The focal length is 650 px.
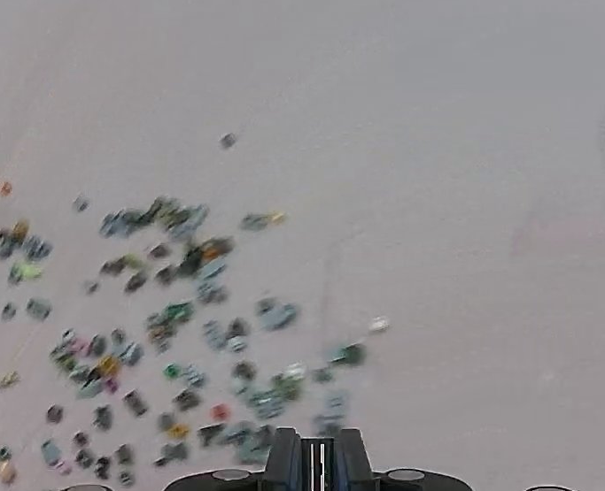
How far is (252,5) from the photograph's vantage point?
57.5cm

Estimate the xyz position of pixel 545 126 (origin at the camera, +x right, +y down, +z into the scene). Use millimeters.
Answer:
(168, -84, 433)

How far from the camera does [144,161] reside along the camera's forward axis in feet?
1.594

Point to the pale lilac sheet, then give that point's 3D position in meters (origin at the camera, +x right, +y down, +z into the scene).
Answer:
[444,26], at (0.114, -0.180, 0.510)

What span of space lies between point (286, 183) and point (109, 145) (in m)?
0.159

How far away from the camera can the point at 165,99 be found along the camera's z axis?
1.708ft

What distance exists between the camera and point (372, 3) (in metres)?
0.544

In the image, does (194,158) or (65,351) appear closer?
(65,351)

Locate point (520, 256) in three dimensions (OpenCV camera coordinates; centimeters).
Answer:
(13.1, 0.5, 38.2)

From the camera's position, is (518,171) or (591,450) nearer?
(591,450)

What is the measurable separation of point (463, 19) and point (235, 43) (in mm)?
193

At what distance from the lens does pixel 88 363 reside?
39.8 cm

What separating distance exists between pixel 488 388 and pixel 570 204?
13.6 centimetres

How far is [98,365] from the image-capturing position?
39.5 cm

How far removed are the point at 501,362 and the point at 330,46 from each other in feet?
0.970

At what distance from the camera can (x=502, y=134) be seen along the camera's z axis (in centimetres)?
43.7

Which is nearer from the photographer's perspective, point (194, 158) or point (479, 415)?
point (479, 415)

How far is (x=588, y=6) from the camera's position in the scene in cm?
50.0
